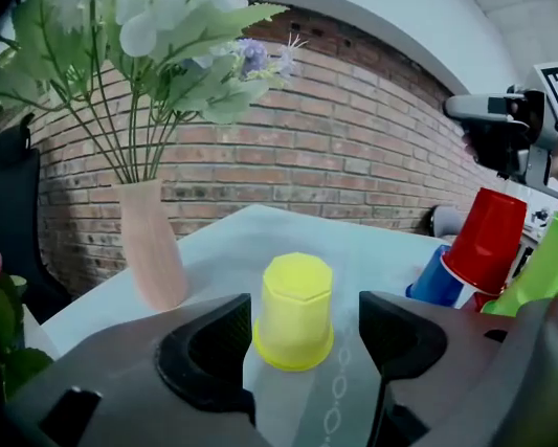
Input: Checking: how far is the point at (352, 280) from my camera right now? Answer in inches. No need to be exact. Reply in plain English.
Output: The distance between the lens and the point at (352, 280) is 8 inches.
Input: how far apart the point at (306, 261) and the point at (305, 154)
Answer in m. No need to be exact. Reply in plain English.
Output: The estimated distance from the point at (305, 154) to the point at (306, 261) is 0.45 metres.
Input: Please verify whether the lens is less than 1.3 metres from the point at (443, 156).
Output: Yes
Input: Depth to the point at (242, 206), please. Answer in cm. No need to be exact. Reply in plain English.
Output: The estimated depth of the point at (242, 206) from the camera is 52 centimetres.
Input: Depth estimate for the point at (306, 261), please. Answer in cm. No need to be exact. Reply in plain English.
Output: The range from the camera to the point at (306, 261) is 12 centimetres.
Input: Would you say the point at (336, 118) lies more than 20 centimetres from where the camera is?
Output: Yes
